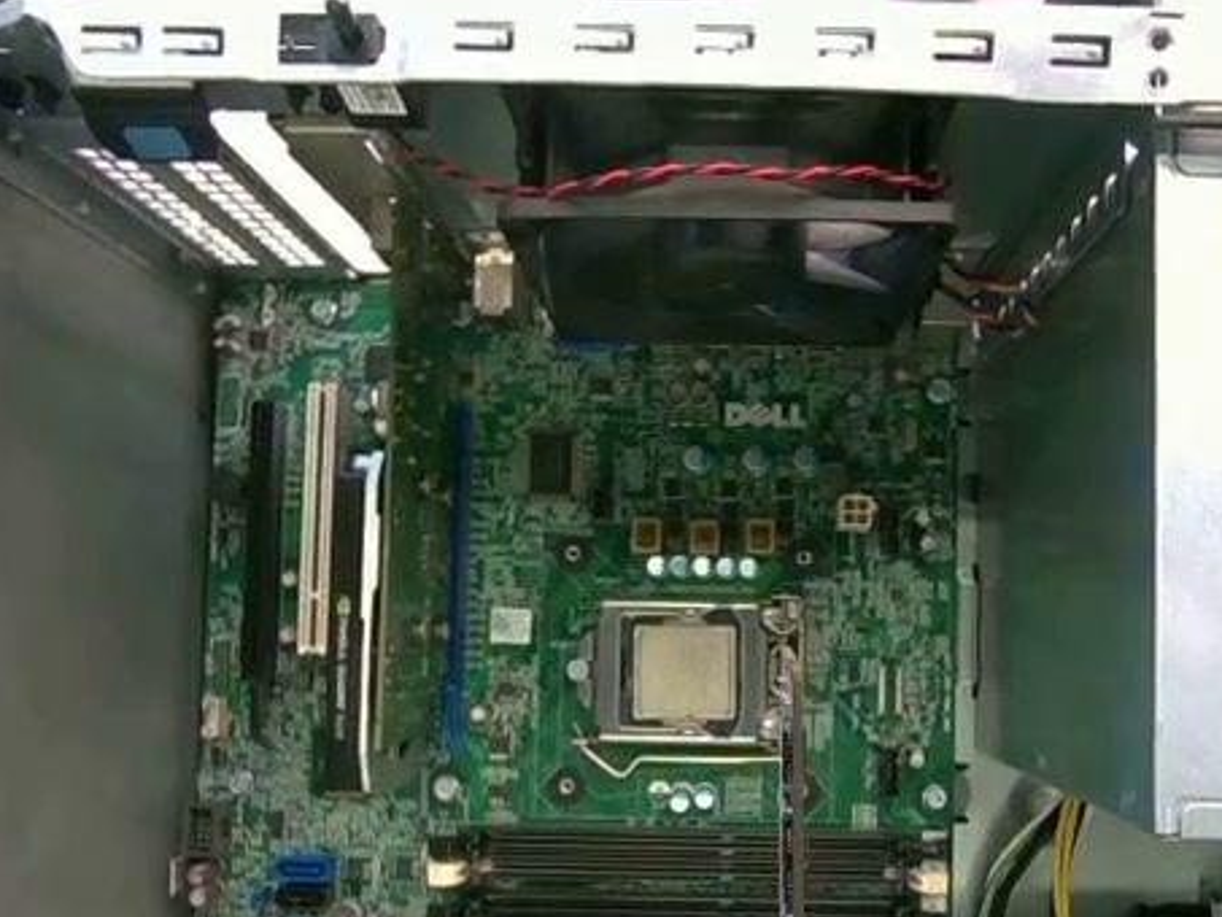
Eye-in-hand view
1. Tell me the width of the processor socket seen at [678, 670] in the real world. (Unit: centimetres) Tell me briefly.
Roughly 5.5 centimeters.
